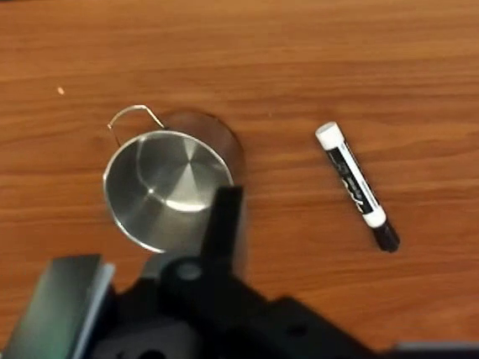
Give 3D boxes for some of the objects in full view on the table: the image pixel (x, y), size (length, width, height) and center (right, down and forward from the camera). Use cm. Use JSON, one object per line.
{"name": "black and white marker", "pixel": [329, 135], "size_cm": [12.2, 1.9, 1.6], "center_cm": [9.9, 0.7, 50.2]}

